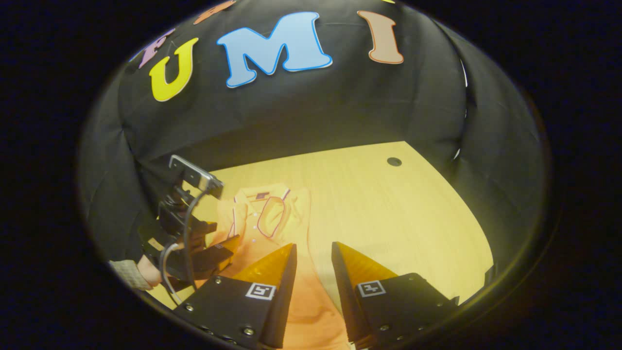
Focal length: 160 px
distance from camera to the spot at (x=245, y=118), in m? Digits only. 0.482
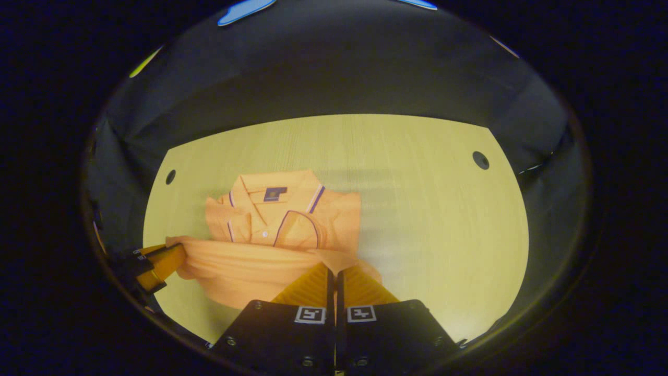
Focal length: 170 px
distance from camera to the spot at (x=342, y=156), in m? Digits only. 0.333
